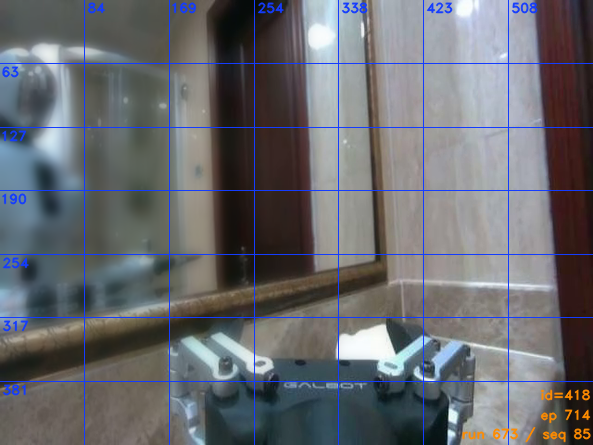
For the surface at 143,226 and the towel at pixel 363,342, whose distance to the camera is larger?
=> The surface at 143,226.
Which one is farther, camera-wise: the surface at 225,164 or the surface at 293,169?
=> The surface at 225,164.
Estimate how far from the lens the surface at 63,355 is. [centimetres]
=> 37.1 centimeters.
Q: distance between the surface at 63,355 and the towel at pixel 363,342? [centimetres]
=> 44.2 centimeters.
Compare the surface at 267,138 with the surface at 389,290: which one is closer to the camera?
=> The surface at 389,290.
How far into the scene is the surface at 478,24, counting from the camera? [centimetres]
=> 79.2 centimeters.
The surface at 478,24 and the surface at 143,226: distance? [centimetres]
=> 236.3 centimeters.
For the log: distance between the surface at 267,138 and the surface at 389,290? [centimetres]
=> 93.2 centimeters.
